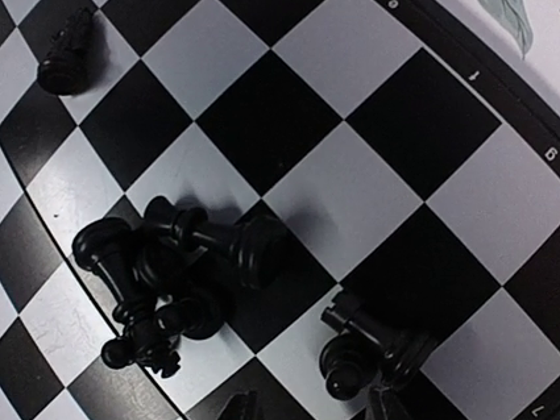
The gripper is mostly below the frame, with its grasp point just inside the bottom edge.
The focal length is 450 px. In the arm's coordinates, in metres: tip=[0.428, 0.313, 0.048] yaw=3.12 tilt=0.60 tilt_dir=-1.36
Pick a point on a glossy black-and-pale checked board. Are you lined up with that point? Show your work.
Glossy black-and-pale checked board: pixel (281, 78)
Spot straight below the gripper: (321, 388)
Error right in the picture ≈ -0.010 m
Error up in the picture ≈ 0.086 m
Picture right, in the arm's axes = (cos(yaw), sin(yaw)) = (cos(3.12), sin(3.12)) = (-1.000, 0.022)
Picture up, in the arm's axes = (-sin(yaw), cos(yaw)) = (-0.022, -1.000)
Move = error right × picture right + error up × picture up = -0.010 × (-1.000, 0.022) + 0.086 × (-0.022, -1.000) = (0.008, -0.086) m
New position = tip + move = (0.428, 0.313) + (0.008, -0.086) = (0.436, 0.227) m
Length of the move = √(0.008² + (-0.086)²) = 0.086 m
Lined up (within 0.02 m)? 0.086 ≥ 0.02, so no
